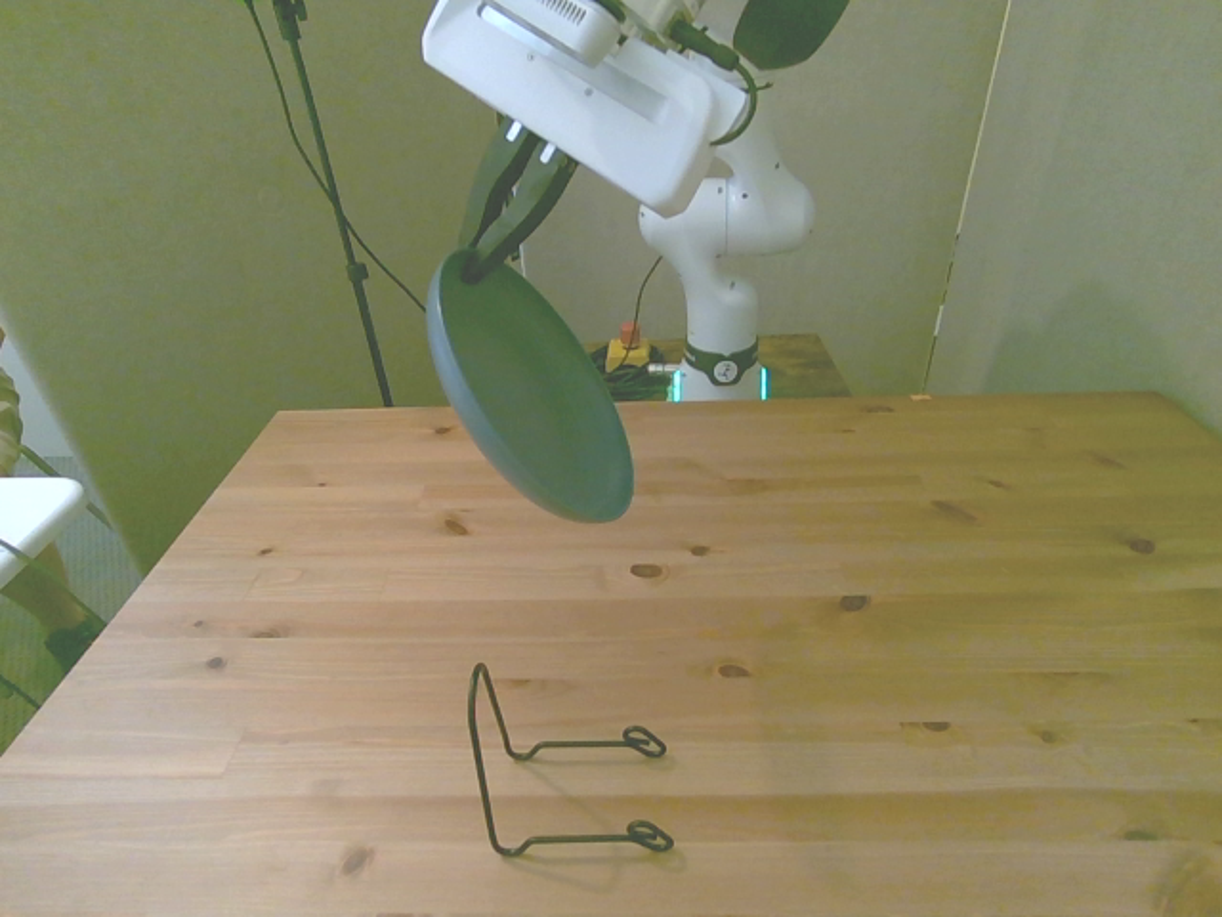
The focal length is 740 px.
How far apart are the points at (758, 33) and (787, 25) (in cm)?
2.0
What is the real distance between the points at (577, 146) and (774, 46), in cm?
17.0
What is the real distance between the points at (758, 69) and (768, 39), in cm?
3.2
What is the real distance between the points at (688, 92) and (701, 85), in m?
0.008
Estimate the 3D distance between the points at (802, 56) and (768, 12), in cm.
4.5
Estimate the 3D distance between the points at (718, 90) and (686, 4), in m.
0.05
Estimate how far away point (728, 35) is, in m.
0.51
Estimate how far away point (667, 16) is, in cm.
41.5
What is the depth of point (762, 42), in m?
0.50
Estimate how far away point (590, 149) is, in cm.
43.2
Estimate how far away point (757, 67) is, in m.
0.52
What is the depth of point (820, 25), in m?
0.49
